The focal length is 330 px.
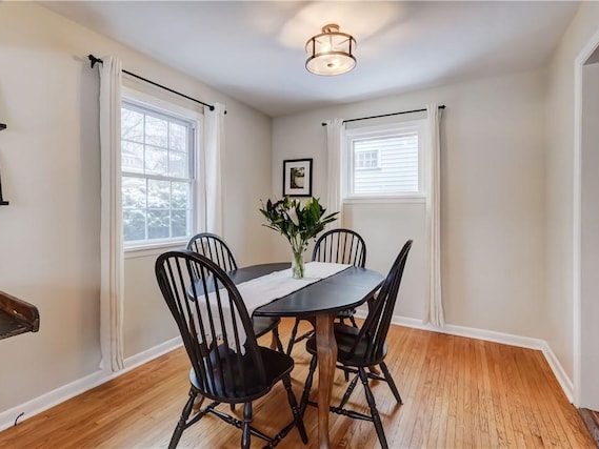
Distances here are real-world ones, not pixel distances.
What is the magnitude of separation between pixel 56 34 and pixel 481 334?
13.3 ft

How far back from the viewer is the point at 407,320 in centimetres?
346

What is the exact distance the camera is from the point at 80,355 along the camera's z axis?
2.15 meters

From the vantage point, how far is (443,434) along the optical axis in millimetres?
1786

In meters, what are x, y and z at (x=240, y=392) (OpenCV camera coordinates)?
(-0.25, 0.70, 1.36)

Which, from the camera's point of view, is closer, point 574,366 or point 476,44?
point 574,366

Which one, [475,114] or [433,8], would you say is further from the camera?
[475,114]

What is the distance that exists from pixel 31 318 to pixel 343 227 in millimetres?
2925

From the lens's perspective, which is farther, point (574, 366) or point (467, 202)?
point (467, 202)

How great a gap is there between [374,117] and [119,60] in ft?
7.98

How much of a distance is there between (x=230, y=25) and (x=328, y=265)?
182 centimetres

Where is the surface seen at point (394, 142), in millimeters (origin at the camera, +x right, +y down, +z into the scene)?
(1002, -872, 3558)

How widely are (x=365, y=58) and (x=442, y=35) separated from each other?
56 centimetres

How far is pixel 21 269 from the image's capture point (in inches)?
72.2

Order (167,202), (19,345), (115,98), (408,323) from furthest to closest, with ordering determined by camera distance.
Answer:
(408,323) → (167,202) → (115,98) → (19,345)

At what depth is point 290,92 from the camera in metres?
3.36

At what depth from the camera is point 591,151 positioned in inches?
77.4

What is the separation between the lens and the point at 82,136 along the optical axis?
84.6 inches

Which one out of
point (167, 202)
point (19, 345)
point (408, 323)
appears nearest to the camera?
point (19, 345)

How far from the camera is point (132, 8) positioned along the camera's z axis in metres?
1.97

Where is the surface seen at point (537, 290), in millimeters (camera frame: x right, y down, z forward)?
(2057, 575, 2954)

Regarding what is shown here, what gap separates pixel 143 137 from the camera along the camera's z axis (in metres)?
2.65

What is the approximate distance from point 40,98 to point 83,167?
1.50 ft
